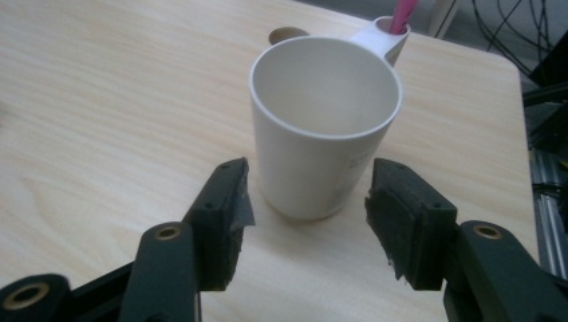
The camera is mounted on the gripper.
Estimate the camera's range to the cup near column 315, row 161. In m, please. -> 0.140
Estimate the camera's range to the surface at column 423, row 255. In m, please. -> 0.072
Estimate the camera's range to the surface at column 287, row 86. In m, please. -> 0.177
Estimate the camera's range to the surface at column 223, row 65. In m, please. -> 0.296
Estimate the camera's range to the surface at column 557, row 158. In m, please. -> 1.045
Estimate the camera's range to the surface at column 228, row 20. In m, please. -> 0.346
